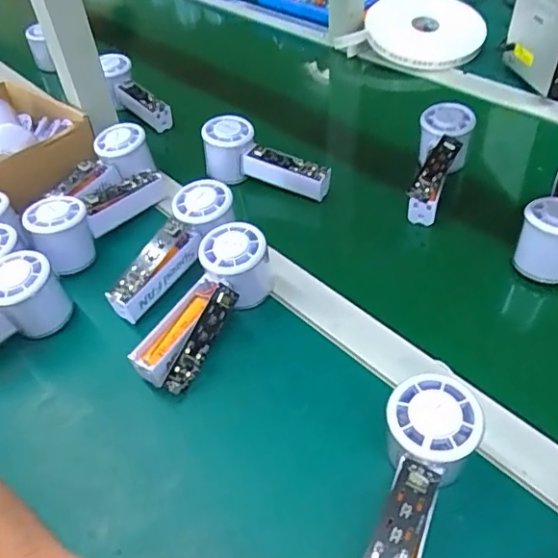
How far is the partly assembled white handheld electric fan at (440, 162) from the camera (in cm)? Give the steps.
Opposite edges: (451, 102), (431, 225)
True size ≈ 13.5 cm
Apparent size = √((451 − 431)² + (225 − 102)²) = 125 px
Focal length ≈ 530 px
Distance from the camera = focal length × true size / apparent size = 530 × 13.5 / 125 = 57.2 cm
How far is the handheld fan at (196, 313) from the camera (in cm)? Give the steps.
Opposite edges: (257, 228), (156, 388)
True size ≈ 15.8 cm
Apparent size = √((257 − 156)² + (388 − 228)²) = 189 px
Distance from the camera = focal length × true size / apparent size = 530 × 15.8 / 189 = 44.3 cm
